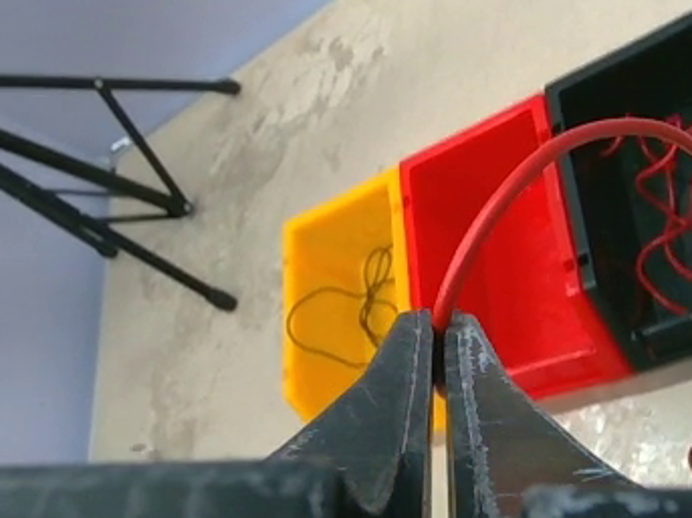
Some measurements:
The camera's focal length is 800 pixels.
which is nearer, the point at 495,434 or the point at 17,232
the point at 495,434
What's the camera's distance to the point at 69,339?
99.0 centimetres
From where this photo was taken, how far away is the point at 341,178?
72.5 centimetres
